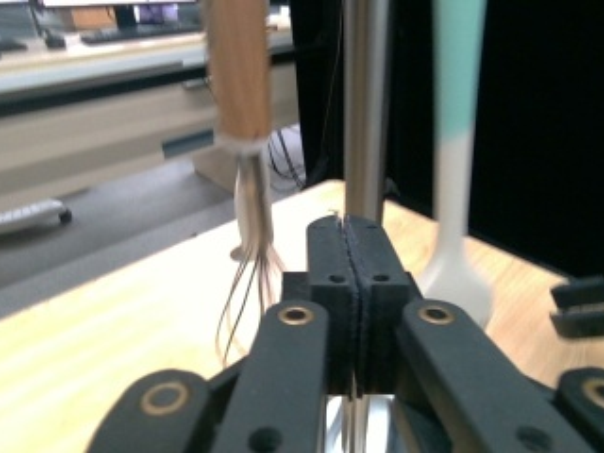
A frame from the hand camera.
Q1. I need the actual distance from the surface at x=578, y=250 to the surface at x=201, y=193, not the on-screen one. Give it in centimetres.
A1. approx. 155.7 centimetres

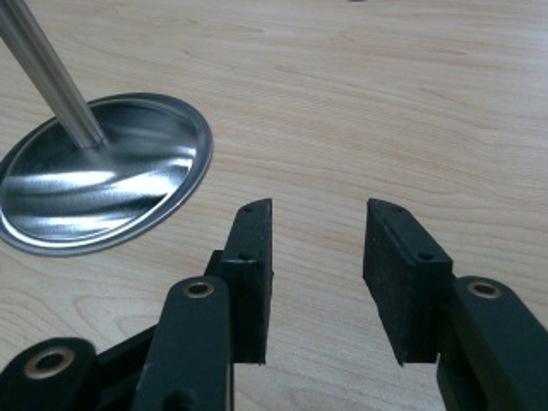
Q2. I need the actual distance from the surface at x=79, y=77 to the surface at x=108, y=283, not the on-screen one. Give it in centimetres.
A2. approx. 21.6 centimetres

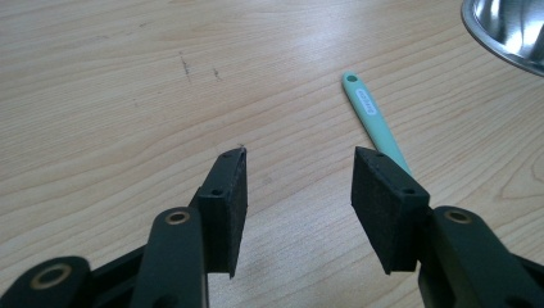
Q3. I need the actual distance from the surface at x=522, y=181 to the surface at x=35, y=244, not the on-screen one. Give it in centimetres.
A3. approx. 28.0 centimetres

